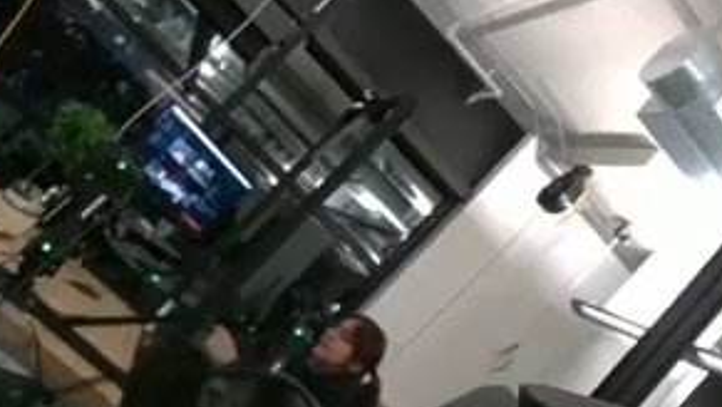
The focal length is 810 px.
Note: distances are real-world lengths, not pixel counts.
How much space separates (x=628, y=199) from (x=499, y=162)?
900 millimetres

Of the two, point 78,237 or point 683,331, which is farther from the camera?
point 78,237

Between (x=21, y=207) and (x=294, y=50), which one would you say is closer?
(x=21, y=207)

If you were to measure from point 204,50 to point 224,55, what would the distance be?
11.9 centimetres

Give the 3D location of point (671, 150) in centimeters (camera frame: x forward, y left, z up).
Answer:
(326.6, -129.0, 22.3)

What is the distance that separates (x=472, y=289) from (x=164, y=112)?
241.1 centimetres

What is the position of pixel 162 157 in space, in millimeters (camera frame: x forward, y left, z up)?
(3525, 822, 183)

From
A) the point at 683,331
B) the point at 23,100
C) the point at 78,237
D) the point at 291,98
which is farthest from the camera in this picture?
the point at 291,98

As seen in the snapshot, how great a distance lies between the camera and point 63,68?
469.8 cm

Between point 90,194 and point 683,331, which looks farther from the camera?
point 90,194

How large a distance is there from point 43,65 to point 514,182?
2840 mm

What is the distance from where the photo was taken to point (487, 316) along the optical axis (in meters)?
5.094

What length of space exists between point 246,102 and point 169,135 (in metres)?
1.592

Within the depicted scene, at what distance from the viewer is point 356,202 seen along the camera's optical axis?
5.237 meters

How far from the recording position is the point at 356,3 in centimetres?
534.4

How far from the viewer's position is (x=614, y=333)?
196.58 inches

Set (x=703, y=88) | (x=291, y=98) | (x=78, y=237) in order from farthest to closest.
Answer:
1. (x=291, y=98)
2. (x=703, y=88)
3. (x=78, y=237)

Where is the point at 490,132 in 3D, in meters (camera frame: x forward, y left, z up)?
(5.390, -0.871, 0.464)

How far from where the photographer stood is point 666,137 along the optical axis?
10.673 ft

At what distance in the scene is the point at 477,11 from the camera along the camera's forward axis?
4877 mm

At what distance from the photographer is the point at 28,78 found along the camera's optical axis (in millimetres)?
4620

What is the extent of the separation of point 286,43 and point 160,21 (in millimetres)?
746

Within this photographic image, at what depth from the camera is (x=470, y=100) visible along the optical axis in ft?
17.728
